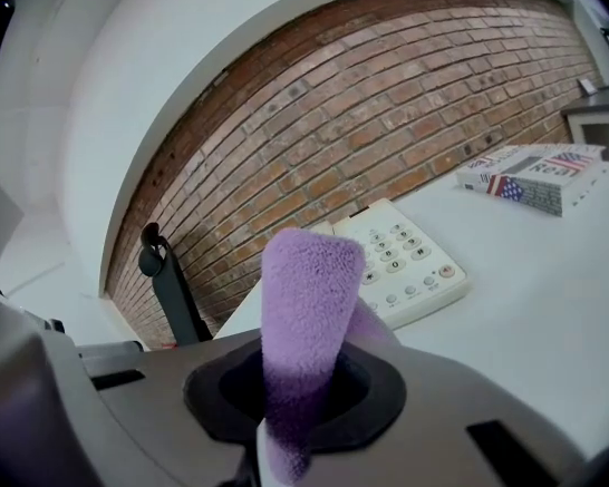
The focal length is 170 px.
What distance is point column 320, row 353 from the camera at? Approx. 59 mm
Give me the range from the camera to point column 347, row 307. Approx. 62 mm
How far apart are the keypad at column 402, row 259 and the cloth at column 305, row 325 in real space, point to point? Approx. 144 mm
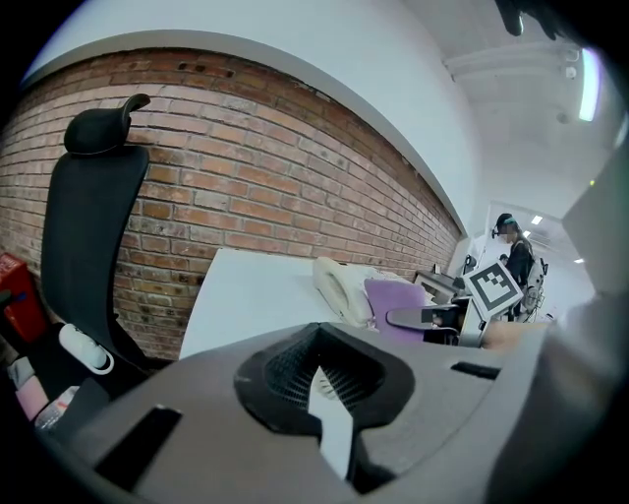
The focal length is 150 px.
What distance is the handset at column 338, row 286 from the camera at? Approx. 326 mm
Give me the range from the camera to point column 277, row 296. Approx. 316 mm
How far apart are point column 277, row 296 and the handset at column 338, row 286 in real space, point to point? Approx. 138 mm
